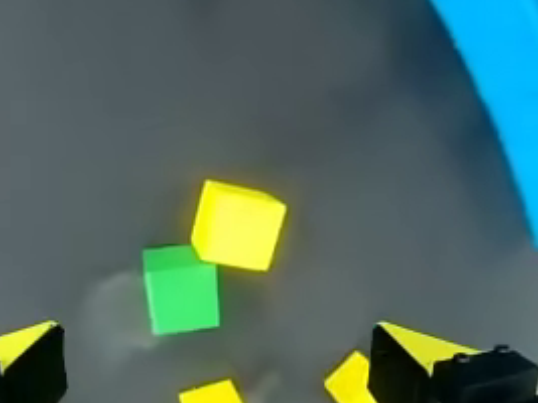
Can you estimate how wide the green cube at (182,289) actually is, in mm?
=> About 30 mm.
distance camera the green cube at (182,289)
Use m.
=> About 0.171 m.
